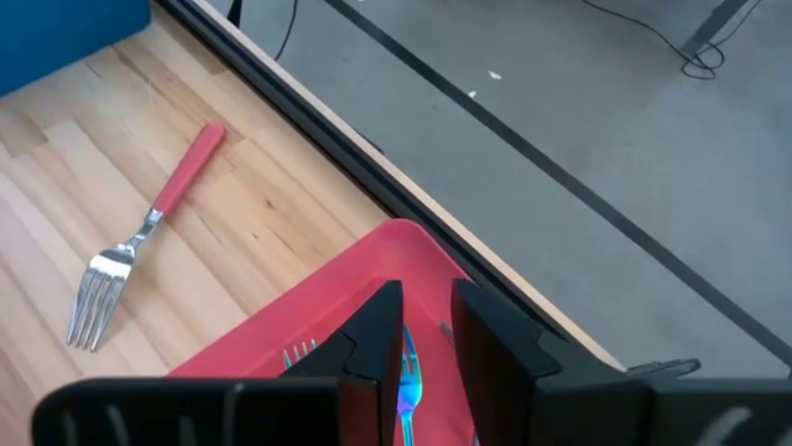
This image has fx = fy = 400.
Input: The red-handled fork at pixel (105, 276) is how far from the camera? Use a full sentence.
Output: By my estimate, the red-handled fork at pixel (105, 276) is 253 millimeters from the camera.
Input: The shiny blue fork at pixel (411, 385) is how far from the camera? Use a full sentence.
Output: By my estimate, the shiny blue fork at pixel (411, 385) is 251 millimeters from the camera.
Input: The red tray at pixel (397, 253) is how far from the camera? Use a full sentence.
Output: By my estimate, the red tray at pixel (397, 253) is 286 millimeters from the camera.
Input: is the red-handled fork at pixel (105, 276) left of the jaws
(yes/no)
Output: yes
Input: gripper axis vs the red tray at pixel (397, 253): inside 26 millimeters? (yes/no)
Output: no
Input: Teleop check: in the wrist view, should I jog up or down to line up with the shiny blue fork at pixel (411, 385), and how far? Use a full sentence.
Output: In the wrist camera image, the vertical offset of the shiny blue fork at pixel (411, 385) from the gripper's pointing line is 126 millimeters down.
